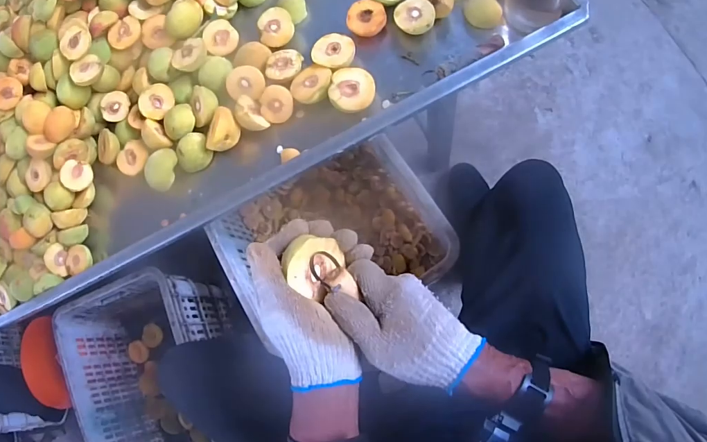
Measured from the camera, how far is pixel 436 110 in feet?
3.38

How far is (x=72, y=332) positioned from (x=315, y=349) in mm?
816

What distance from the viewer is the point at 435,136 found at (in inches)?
39.66

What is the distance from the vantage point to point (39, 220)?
621 mm

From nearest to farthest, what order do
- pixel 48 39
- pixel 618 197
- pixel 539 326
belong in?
pixel 539 326 < pixel 48 39 < pixel 618 197

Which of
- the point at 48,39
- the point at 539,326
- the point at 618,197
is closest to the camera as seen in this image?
the point at 539,326

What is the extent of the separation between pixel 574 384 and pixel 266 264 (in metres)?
0.31

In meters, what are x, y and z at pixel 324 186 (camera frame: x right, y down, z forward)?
(-0.065, -0.076, 0.948)

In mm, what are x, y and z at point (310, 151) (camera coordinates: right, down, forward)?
(-57, -93, 572)

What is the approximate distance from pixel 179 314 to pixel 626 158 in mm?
1108

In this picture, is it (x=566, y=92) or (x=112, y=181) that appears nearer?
(x=112, y=181)

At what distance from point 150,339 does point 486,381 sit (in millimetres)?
930

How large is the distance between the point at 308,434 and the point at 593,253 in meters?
0.83

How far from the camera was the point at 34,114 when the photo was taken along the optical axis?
0.59m

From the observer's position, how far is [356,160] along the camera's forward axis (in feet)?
3.11

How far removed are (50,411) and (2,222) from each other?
0.77 meters

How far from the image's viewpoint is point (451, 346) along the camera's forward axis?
0.35 metres

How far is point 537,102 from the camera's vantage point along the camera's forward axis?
3.296 feet

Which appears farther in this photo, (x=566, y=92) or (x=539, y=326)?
(x=566, y=92)

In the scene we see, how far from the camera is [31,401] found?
0.94 m

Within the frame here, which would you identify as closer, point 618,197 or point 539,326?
point 539,326

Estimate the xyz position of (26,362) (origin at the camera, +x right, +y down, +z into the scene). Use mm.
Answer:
(-870, 427, 874)

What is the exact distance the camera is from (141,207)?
66.7 centimetres
